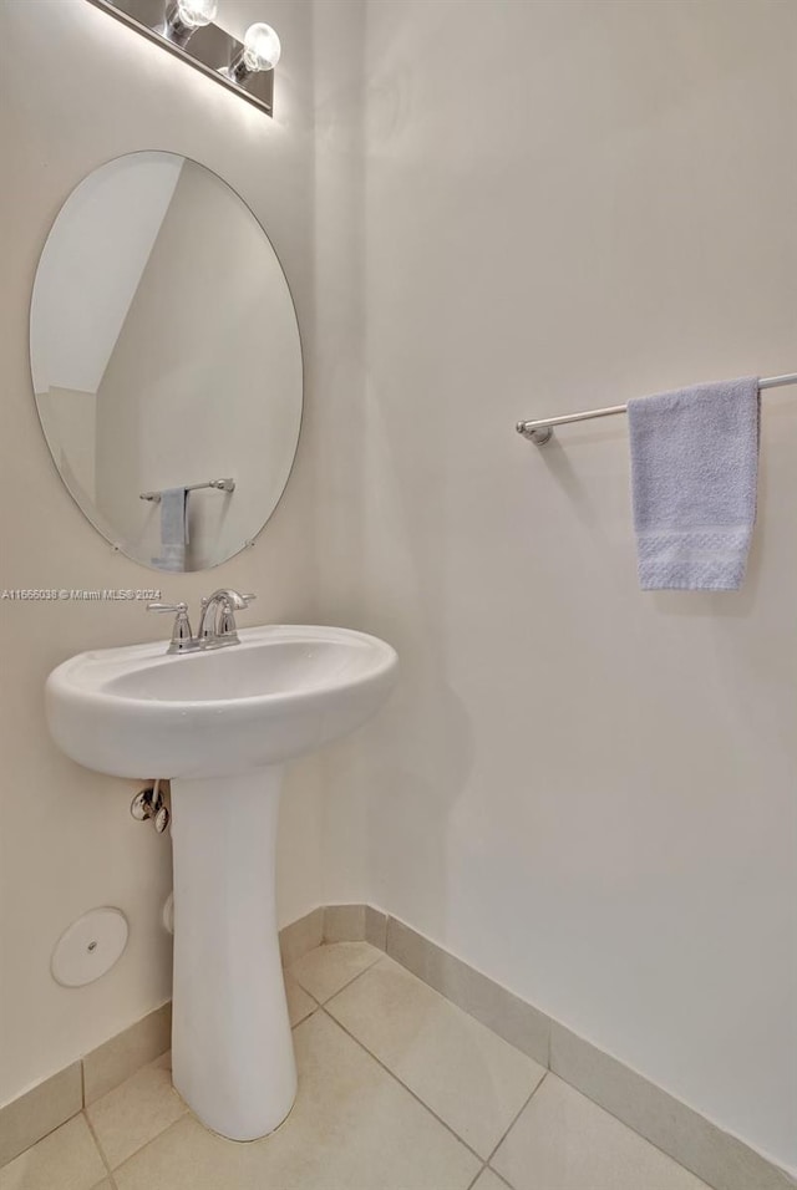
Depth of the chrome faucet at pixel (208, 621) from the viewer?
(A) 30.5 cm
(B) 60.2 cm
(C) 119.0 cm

C

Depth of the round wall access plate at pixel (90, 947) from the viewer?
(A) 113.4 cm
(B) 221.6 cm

A

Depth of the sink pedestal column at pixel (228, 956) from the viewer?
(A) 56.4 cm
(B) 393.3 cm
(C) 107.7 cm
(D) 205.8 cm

C

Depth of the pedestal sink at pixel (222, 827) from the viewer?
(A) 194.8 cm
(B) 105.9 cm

B

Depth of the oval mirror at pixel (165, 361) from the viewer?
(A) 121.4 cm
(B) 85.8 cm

A

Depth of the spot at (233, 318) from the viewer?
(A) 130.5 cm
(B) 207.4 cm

A

